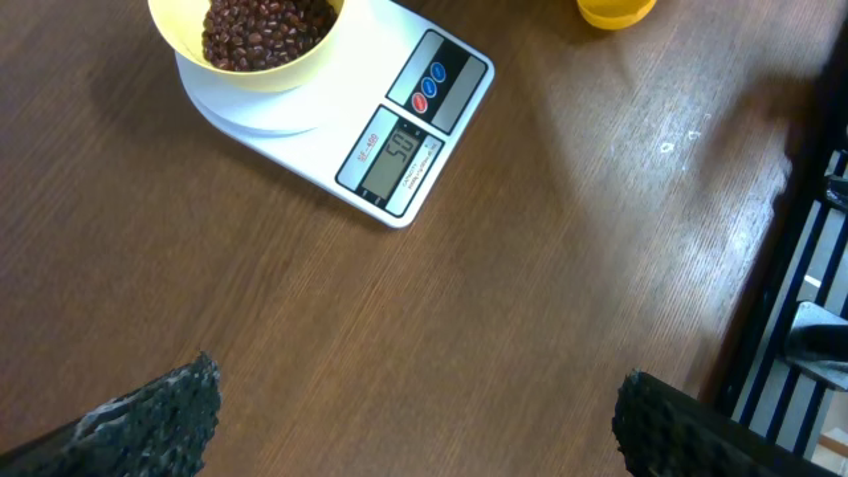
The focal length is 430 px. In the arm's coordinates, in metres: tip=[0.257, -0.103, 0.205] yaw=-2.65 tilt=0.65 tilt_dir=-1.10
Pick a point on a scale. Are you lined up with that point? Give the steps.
Scale: pixel (361, 130)
Going straight down, the gripper lands at: (417, 344)
Offset right in the image ≈ -0.043 m
Offset up in the image ≈ 0.151 m
Image right, in the arm's axes = (cos(yaw), sin(yaw)) = (cos(-2.65), sin(-2.65)) = (-0.882, -0.472)
Image up, in the arm's axes = (-sin(yaw), cos(yaw)) = (0.472, -0.882)
Move = offset right × image right + offset up × image up = -0.043 × (-0.882, -0.472) + 0.151 × (0.472, -0.882) = (0.109, -0.113) m
New position = tip + move = (0.257, -0.103) + (0.109, -0.113) = (0.366, -0.216) m
Length of the move = √(0.109² + (-0.113)²) = 0.157 m
Lined up (within 0.02 m)? 0.157 ≥ 0.02, so no
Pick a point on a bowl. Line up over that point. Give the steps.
Bowl: pixel (281, 74)
Going straight down, the gripper lands at: (417, 344)
Offset right in the image ≈ -0.084 m
Offset up in the image ≈ 0.162 m
Image right, in the arm's axes = (cos(yaw), sin(yaw)) = (cos(-2.65), sin(-2.65)) = (-0.882, -0.472)
Image up, in the arm's axes = (-sin(yaw), cos(yaw)) = (0.472, -0.882)
Move = offset right × image right + offset up × image up = -0.084 × (-0.882, -0.472) + 0.162 × (0.472, -0.882) = (0.151, -0.103) m
New position = tip + move = (0.257, -0.103) + (0.151, -0.103) = (0.408, -0.206) m
Length of the move = √(0.151² + (-0.103)²) = 0.183 m
Lined up before moving (within 0.02 m)? 0.183 ≥ 0.02, so no
